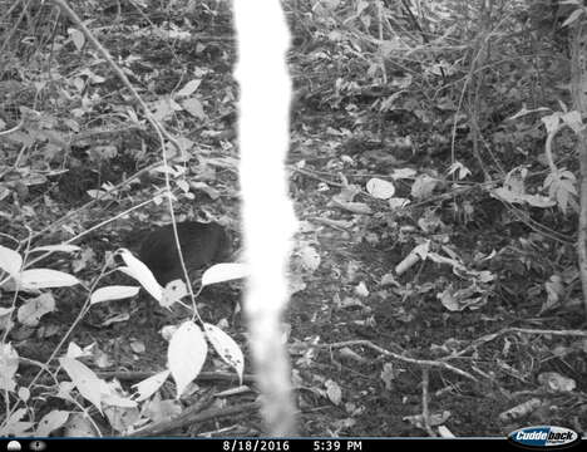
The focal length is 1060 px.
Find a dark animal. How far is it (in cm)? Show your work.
Location: (192, 249)
Edges: (141, 259), (230, 239)
Apparent span = √((230 − 141)² + (259 − 239)²) = 91 px
True span ≈ 40.0 cm
Distance = focal length × true span / apparent span = 1060 × 40.0 / 91 = 465.9 cm
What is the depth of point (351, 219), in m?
5.069
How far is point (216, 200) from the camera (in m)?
5.201
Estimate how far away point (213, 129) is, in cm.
590.3
